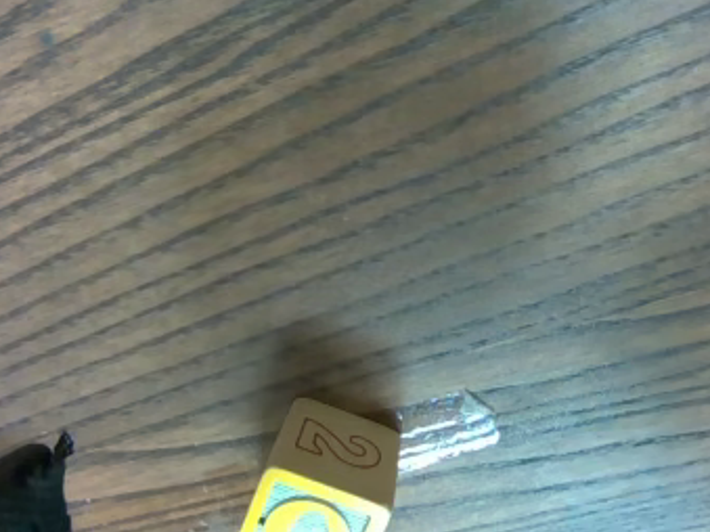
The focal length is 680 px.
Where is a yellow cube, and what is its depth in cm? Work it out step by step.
Pixel: (319, 510)
Edge pixels: (262, 479), (383, 526)
Span in the image = sqrt((383 - 262)^2 + (526 - 479)^2) = 130 px
Real span ≈ 2.9 cm
Distance from the camera = focal length * real span / span in the image = 680 * 2.9 / 130 = 15.2 cm
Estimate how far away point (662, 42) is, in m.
0.144
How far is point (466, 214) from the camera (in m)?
0.158
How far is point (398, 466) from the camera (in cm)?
16.3
